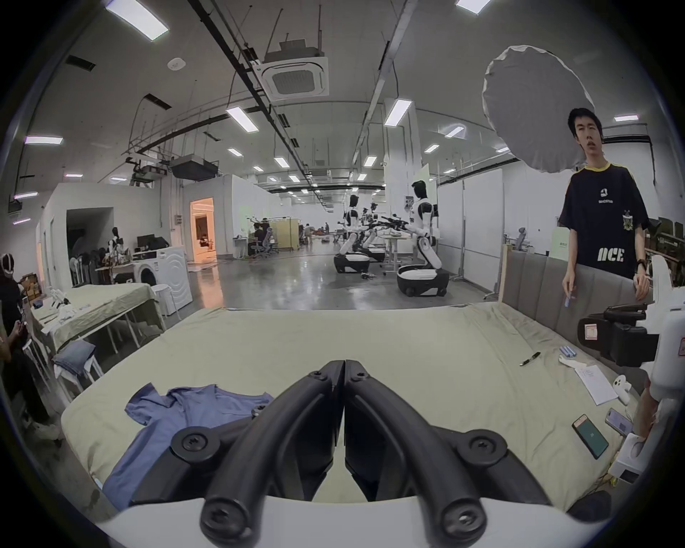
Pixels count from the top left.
sensor-to-surface at (218, 221) distance (feet): 21
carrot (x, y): Not visible.
